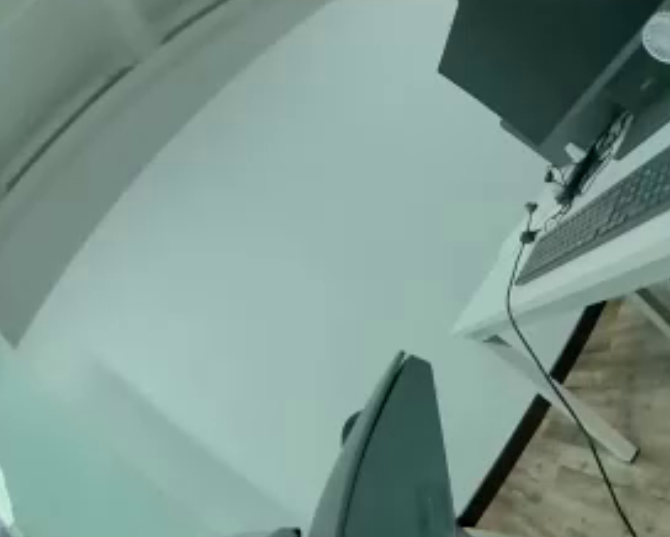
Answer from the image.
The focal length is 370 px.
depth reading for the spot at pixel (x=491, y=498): 1.4 m.
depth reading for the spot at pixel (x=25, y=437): 1.6 m.
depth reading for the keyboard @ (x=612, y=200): 0.5 m.
